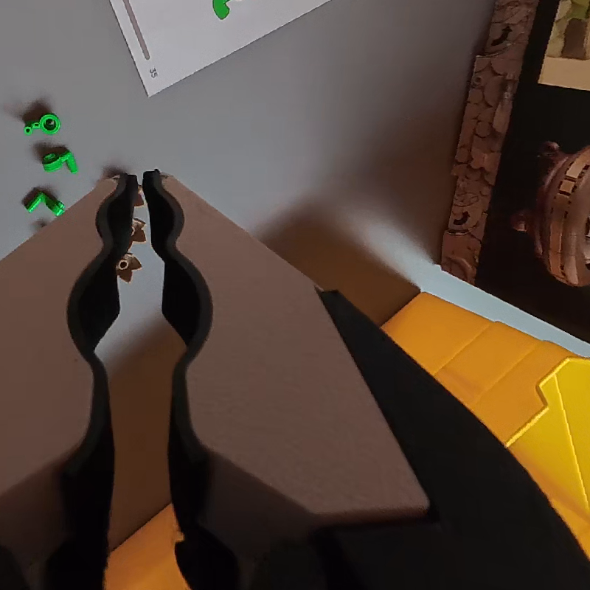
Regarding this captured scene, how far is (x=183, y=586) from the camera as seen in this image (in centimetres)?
31.3

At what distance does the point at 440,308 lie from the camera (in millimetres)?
377

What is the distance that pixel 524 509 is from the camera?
0.076 metres

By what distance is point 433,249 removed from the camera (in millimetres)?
387

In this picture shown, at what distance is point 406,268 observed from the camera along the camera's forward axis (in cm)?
38.1

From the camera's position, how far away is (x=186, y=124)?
0.828 feet
